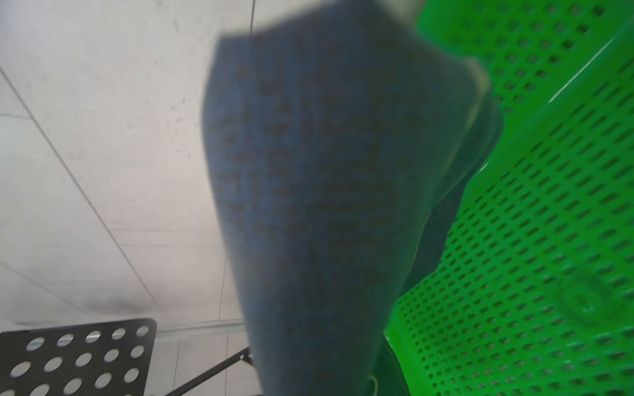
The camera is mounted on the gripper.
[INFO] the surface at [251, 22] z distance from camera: 13.2 centimeters
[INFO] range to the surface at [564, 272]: 13.9 centimeters
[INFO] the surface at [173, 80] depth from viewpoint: 15.1 centimeters
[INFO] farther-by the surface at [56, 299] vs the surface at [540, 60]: 26.9 centimeters
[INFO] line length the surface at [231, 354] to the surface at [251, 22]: 15.9 centimeters
